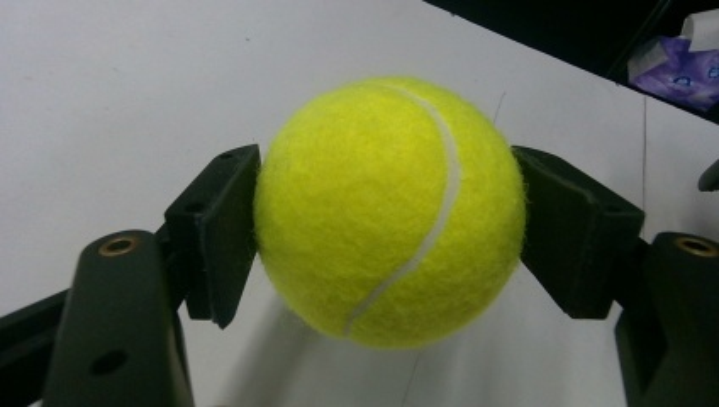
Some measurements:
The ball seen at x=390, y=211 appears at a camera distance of 2.9 inches.
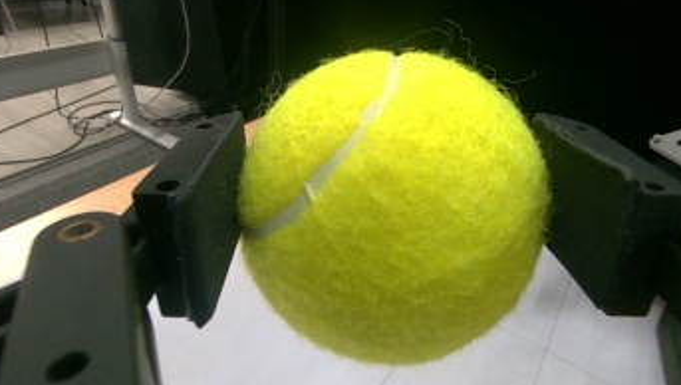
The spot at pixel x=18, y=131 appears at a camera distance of 76.2 inches.
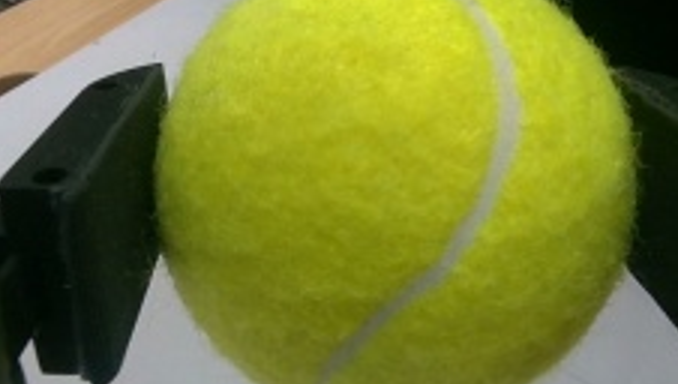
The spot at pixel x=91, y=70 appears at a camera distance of 15.8 inches.
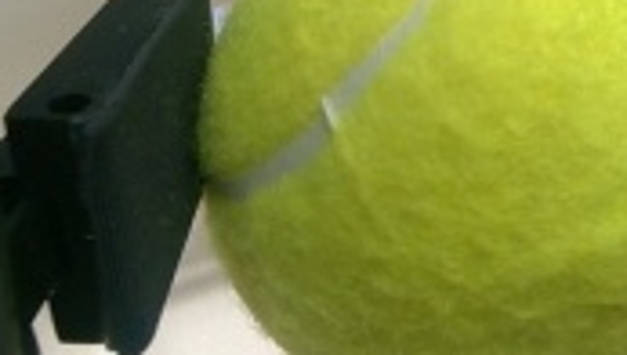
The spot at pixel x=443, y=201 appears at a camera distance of 3.1 inches.
